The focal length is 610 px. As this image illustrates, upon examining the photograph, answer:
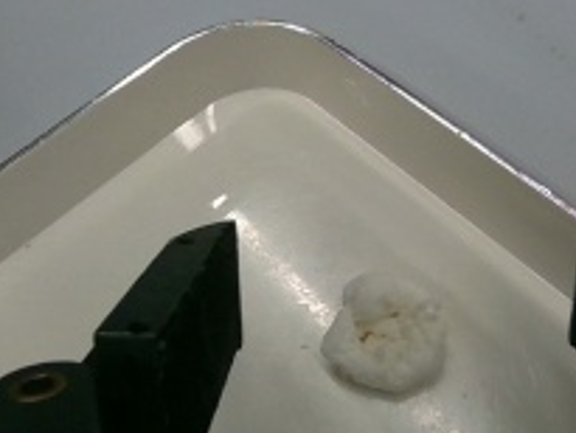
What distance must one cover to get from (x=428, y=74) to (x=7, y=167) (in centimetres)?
10.7

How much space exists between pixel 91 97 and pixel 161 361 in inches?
5.31

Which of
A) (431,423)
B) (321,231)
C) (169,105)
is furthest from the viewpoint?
(169,105)

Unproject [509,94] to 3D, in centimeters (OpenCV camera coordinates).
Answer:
(5.8, -3.2, 15.3)

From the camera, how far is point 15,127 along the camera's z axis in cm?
18.3

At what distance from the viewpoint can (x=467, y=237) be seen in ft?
0.436

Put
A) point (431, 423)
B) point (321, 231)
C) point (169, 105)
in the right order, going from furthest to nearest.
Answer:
1. point (169, 105)
2. point (321, 231)
3. point (431, 423)

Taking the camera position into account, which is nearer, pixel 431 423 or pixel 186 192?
pixel 431 423

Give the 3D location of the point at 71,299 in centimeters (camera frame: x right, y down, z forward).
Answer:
(-5.0, 1.9, 14.8)

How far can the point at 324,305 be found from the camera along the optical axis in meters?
0.133

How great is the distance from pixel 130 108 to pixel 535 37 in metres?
0.109

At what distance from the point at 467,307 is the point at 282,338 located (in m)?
0.040

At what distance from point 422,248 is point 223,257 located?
5.8 cm

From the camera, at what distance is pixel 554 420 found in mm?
110

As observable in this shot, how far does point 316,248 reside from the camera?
14.0 centimetres

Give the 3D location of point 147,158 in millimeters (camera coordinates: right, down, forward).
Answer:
(-36, -15, 165)

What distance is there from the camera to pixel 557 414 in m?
0.110

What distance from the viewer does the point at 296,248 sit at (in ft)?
0.464

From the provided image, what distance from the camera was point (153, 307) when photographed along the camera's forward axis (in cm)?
7.1

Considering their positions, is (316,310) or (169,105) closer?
(316,310)

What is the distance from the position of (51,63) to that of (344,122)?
97 mm

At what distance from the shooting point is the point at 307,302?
13.4 cm
